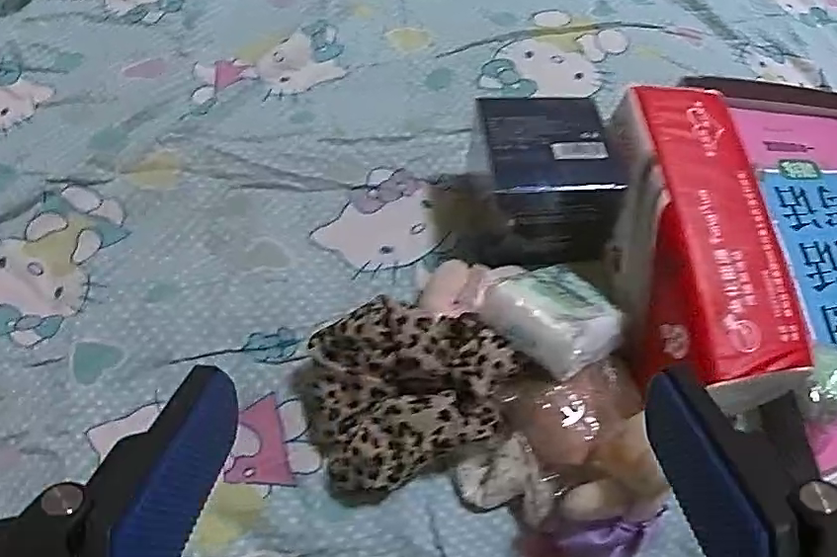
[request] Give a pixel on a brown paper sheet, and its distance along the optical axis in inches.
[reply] I don't see any brown paper sheet in this image.
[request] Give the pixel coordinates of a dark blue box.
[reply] (546, 163)
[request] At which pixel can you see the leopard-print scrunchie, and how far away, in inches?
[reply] (413, 400), 10.4 in
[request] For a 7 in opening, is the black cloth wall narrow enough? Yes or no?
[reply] I'd need a view that shows the black cloth wall, and this one doesn't.
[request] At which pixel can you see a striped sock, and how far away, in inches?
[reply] The camera can't see the striped sock from here.
